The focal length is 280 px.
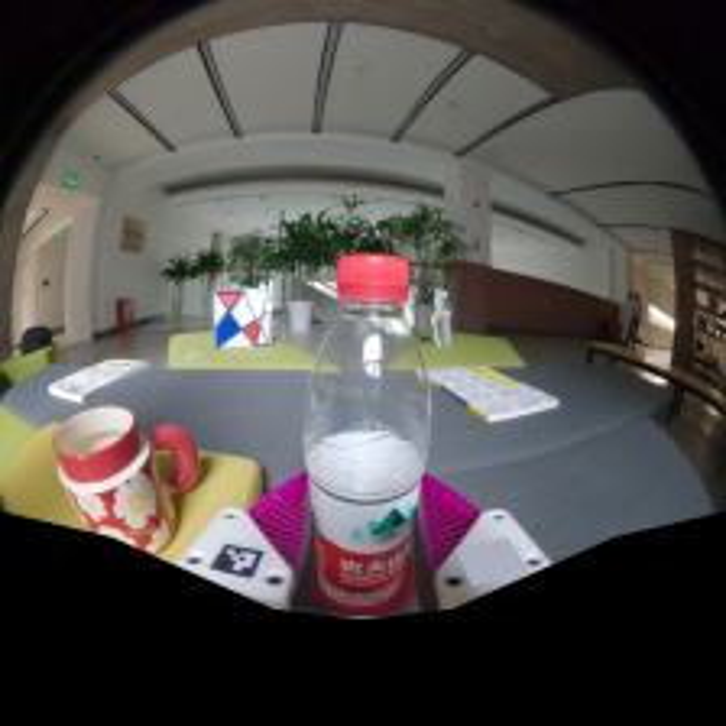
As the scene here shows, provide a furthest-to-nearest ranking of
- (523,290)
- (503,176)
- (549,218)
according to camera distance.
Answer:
(549,218) → (523,290) → (503,176)

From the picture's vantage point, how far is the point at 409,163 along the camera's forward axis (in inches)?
157.93

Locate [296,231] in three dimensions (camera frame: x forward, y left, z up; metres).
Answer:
(3.368, 0.875, 1.707)

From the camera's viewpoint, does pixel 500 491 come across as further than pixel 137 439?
Yes

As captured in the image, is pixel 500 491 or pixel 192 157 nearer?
pixel 500 491

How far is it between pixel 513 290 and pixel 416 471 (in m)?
5.472

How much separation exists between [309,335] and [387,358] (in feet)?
11.941

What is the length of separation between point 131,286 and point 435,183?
251.23 inches

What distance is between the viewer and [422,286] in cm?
479.8

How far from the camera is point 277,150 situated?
351.3cm

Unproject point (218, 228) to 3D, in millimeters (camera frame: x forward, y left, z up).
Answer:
(6542, 4054, 3745)

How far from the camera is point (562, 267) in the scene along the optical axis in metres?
6.802

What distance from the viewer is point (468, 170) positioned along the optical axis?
3.683m

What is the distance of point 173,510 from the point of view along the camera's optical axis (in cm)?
15.6

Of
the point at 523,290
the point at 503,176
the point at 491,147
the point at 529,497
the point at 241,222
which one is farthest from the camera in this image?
the point at 241,222

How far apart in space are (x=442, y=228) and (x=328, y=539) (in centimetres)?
421.5

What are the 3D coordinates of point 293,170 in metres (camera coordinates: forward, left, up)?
(4.394, 1.345, 3.680)

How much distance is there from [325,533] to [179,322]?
6.097 meters

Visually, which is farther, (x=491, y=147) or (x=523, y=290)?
(x=523, y=290)

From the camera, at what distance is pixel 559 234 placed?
593.6cm

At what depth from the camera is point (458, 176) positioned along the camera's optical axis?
373.3cm

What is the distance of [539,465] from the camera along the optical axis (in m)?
0.334

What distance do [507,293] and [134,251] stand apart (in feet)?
23.415
